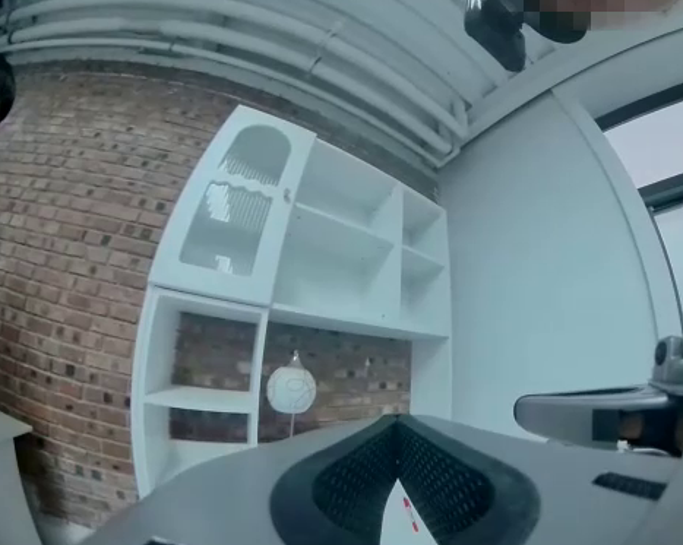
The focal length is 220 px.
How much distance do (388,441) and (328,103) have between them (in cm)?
163.0

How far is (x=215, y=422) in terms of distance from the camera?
64.1cm

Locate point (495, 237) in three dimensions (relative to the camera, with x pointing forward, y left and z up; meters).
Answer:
(1.007, -0.808, 0.215)

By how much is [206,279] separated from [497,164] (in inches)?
61.24

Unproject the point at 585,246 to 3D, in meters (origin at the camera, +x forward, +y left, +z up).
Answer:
(0.566, -0.968, 0.153)

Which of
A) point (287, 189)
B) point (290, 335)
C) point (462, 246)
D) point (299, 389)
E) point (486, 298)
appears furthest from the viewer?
point (462, 246)

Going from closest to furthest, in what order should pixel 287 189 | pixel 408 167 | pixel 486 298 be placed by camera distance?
1. pixel 287 189
2. pixel 486 298
3. pixel 408 167

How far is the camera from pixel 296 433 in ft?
2.38

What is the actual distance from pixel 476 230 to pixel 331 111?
45.95 inches

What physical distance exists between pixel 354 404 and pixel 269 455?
93.6cm

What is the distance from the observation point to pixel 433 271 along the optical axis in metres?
0.96

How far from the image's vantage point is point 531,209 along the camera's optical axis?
84.1 centimetres

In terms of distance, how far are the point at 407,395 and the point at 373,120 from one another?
160.0 centimetres

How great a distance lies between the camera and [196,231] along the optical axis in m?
0.54

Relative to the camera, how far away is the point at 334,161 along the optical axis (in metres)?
0.87

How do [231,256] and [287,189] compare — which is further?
[287,189]

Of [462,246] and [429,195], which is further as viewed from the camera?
[429,195]

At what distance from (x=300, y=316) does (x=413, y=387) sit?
0.66 m

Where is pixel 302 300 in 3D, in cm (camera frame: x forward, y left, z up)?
(85.0, 15.2, -10.4)

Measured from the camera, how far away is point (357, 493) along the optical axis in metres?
0.06

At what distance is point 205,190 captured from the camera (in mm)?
570

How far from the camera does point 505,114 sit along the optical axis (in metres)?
1.07

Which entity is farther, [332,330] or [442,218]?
[442,218]
